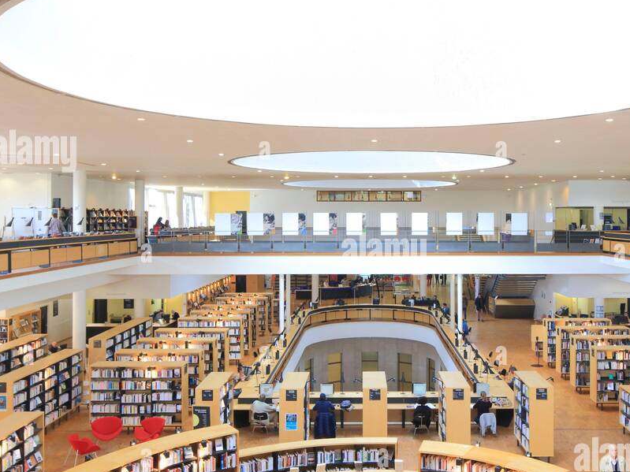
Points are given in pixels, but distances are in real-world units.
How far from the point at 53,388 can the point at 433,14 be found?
11.5 metres

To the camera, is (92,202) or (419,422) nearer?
(419,422)

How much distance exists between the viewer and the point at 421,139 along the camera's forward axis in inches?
496

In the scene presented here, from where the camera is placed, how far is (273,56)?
10129 millimetres

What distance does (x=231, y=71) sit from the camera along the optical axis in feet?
34.1

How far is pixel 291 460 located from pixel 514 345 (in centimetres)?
1565

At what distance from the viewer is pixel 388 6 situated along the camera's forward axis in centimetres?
934

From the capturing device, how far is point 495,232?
19.1 meters

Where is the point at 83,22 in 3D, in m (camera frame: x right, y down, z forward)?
(-2.85, -2.64, 8.79)

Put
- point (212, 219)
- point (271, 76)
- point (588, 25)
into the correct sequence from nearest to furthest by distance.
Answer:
point (588, 25), point (271, 76), point (212, 219)

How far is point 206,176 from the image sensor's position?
77.9ft

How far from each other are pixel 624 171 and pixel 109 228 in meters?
17.9

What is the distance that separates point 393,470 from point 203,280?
16.6 m

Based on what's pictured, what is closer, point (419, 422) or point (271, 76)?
point (271, 76)

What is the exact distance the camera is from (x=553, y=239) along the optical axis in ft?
61.3

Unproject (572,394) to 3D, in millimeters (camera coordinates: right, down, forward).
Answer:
(6953, 4281, 16840)

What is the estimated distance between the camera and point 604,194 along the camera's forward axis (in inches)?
954

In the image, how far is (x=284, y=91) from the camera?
10.9 meters

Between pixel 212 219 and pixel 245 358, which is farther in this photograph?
pixel 212 219

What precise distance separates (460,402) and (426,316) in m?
11.9

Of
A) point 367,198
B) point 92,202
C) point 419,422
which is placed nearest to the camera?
point 419,422

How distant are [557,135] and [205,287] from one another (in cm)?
2315

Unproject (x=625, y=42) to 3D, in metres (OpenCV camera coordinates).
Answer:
(4.24, -2.64, 8.79)
